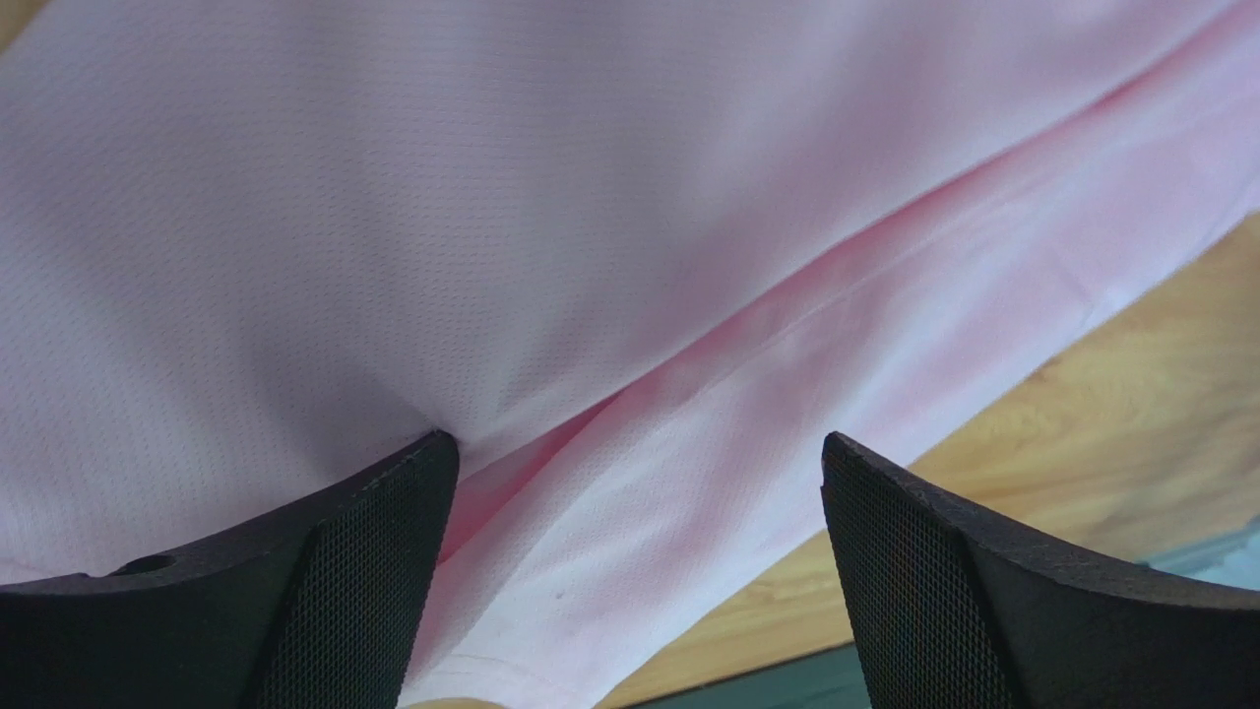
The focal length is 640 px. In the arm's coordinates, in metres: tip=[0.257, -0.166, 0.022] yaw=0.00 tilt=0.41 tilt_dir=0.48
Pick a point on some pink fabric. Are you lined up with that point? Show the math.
Pink fabric: pixel (645, 237)
Spot straight below the gripper: (611, 394)
Gap right in the picture ≈ 0.008 m
Gap up in the picture ≈ 0.044 m
Picture right, in the arm's axes = (cos(yaw), sin(yaw)) = (cos(0.00), sin(0.00)) = (1.000, 0.000)
Picture up, in the arm's axes = (-sin(yaw), cos(yaw)) = (0.000, 1.000)
Move = gap right · picture right + gap up · picture up = 0.008 · (1.000, 0.000) + 0.044 · (0.000, 1.000) = (0.008, 0.044) m
Target = tip + move = (0.257, -0.166) + (0.008, 0.044) = (0.265, -0.122) m
Distance to move = √(0.008² + 0.044²) = 0.045 m
Lined up (within 0.02 m)? 0.045 ≥ 0.02, so no
